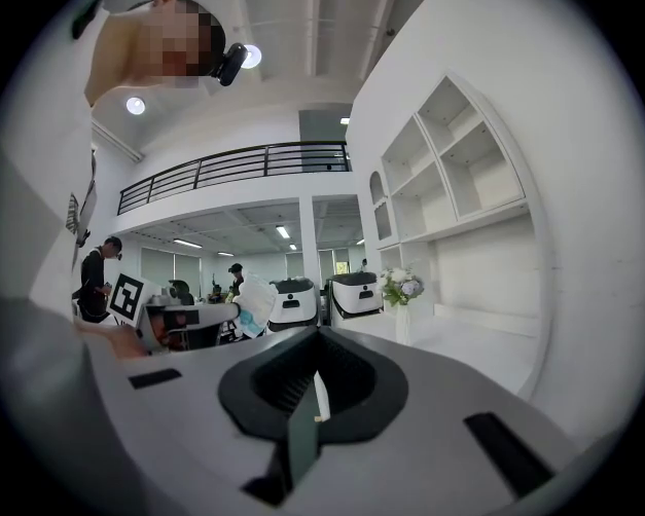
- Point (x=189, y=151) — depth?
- Roughly 2.41 m
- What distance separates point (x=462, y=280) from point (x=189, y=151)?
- Roughly 4.89 m
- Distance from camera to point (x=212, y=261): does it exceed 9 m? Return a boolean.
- False
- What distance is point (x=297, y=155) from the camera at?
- Roughly 2.62 m
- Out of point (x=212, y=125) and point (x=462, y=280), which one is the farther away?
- Point (x=212, y=125)
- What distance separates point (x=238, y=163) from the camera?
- Roughly 2.47 m
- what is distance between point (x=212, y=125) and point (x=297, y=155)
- Roughly 2.45 m
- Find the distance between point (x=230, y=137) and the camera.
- Roughly 2.53 m
